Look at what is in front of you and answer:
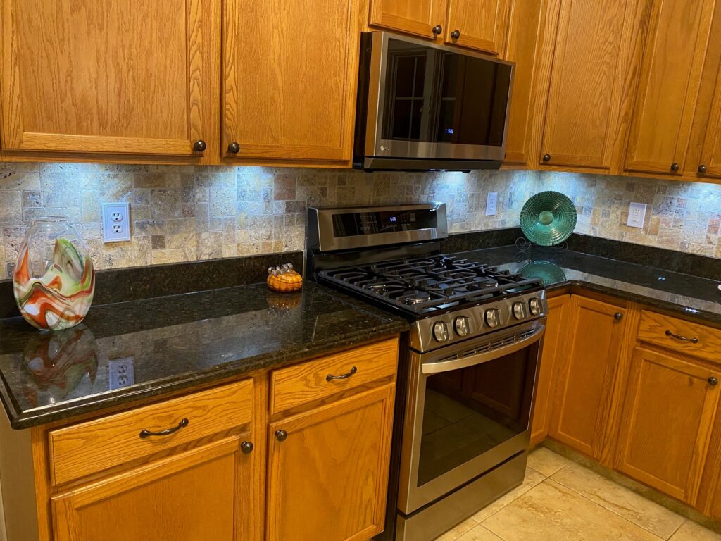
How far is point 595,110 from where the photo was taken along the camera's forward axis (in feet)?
8.16

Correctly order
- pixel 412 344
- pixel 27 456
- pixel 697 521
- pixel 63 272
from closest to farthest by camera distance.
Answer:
1. pixel 27 456
2. pixel 63 272
3. pixel 412 344
4. pixel 697 521

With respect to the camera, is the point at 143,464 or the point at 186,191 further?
the point at 186,191

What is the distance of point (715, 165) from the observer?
2248mm

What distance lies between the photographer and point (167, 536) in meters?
1.40

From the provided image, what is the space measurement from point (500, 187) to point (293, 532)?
1971 mm

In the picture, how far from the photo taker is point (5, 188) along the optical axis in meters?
1.54

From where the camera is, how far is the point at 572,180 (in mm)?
3086

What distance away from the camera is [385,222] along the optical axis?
2357mm

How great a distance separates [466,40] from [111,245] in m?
1.42

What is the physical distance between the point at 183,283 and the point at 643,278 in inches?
78.6

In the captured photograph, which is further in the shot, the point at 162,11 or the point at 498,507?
the point at 498,507

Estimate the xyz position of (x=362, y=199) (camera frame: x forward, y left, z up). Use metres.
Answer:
(2.36, -0.01, 0.29)

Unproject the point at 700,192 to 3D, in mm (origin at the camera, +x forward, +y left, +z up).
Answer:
(2607, -1565, 358)

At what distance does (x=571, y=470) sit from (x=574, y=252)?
3.74ft

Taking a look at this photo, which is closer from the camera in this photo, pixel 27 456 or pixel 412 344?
pixel 27 456

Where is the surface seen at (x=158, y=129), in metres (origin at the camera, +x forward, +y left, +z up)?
(1.46, 0.52, 0.36)

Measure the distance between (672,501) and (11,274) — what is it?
103 inches

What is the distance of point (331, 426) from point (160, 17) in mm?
1204

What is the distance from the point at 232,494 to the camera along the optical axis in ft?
4.99

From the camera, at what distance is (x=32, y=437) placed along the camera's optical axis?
1.15 meters

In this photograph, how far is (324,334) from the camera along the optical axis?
5.34 ft

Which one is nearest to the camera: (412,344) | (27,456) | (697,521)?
(27,456)
